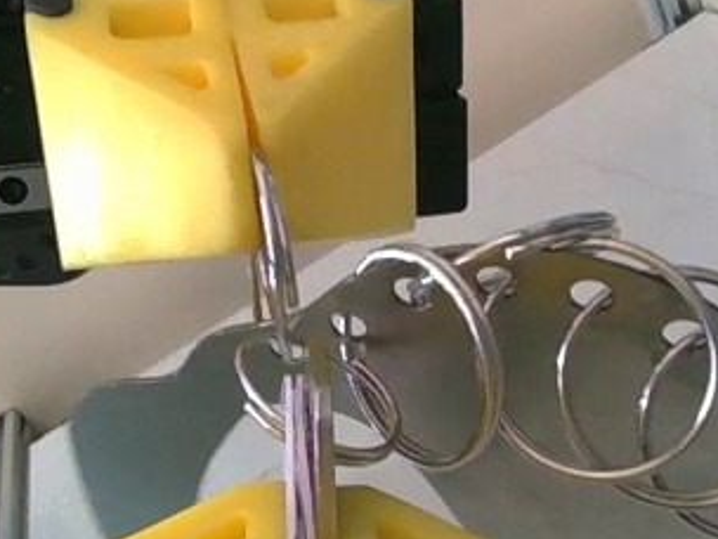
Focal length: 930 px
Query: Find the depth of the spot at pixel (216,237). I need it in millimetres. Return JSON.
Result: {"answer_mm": 103}
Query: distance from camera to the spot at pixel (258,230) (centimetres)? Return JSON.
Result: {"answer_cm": 10.2}
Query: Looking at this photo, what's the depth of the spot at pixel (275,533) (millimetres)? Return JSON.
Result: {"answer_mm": 82}
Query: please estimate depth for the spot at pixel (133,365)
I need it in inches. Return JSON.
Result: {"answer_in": 34.6}
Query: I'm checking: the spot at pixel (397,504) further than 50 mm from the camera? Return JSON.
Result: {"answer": true}
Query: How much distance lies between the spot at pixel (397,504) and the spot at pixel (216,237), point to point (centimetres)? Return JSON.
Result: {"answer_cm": 3.5}
